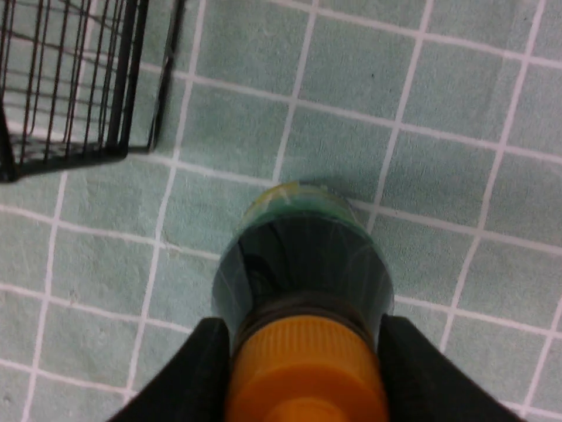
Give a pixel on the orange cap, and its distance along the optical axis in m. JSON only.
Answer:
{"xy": [303, 363], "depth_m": 0.084}

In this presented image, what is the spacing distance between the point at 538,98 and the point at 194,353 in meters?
0.207

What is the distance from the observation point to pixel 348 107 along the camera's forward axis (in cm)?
24.1

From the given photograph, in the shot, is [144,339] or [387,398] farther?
[144,339]

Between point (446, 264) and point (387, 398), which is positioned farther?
point (446, 264)

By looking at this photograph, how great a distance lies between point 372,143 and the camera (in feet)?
0.797

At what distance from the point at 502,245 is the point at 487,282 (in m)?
0.019

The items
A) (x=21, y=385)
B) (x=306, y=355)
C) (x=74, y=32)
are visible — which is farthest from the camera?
(x=21, y=385)

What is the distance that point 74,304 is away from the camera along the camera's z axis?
0.838 feet

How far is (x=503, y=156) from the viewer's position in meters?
0.242

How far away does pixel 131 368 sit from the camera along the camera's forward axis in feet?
0.856

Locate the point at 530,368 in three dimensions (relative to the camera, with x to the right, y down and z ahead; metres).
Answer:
(0.121, 0.077, 0.257)

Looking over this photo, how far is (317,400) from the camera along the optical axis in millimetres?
83

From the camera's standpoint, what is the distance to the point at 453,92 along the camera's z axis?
23.8 cm

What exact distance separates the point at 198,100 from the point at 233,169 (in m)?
0.035

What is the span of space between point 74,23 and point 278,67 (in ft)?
0.299

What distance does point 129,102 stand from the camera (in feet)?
0.665

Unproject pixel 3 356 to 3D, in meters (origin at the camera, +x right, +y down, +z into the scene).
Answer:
(-0.136, 0.071, 0.262)
